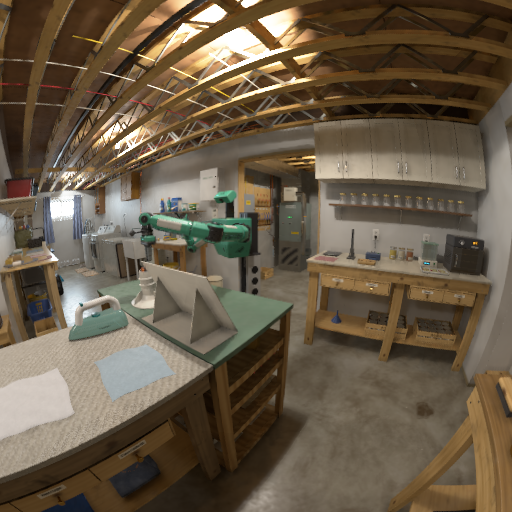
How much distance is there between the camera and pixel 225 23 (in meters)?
0.699

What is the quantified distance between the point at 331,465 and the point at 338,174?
2.282 meters

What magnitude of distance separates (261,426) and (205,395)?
595 mm

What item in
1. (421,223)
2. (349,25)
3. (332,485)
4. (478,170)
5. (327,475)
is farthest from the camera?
(421,223)

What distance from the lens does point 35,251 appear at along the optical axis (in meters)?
2.229

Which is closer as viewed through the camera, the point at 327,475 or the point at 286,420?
the point at 327,475

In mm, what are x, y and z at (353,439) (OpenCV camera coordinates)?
(607, 1142, 986)

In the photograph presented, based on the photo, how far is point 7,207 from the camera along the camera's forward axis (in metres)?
1.455

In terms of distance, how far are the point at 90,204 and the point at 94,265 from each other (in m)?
2.205

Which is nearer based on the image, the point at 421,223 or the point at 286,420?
the point at 286,420

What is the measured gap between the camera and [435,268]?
1510mm

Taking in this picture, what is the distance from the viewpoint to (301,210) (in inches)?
185.50

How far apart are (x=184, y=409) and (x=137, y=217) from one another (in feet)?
16.151

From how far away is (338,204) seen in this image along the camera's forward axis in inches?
83.67

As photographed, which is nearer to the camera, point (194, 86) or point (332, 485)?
point (332, 485)

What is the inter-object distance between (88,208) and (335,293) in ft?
23.918

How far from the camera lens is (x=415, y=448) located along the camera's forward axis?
2.527ft

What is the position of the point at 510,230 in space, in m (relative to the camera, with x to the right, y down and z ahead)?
(1.820, -0.182, 0.859)

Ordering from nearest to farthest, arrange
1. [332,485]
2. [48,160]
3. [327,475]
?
[332,485], [327,475], [48,160]

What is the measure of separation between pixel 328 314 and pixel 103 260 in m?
5.124

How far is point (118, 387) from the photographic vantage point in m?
0.483

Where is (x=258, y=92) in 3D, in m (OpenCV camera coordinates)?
(0.020, -1.340, 1.517)

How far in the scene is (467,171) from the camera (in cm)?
126.2
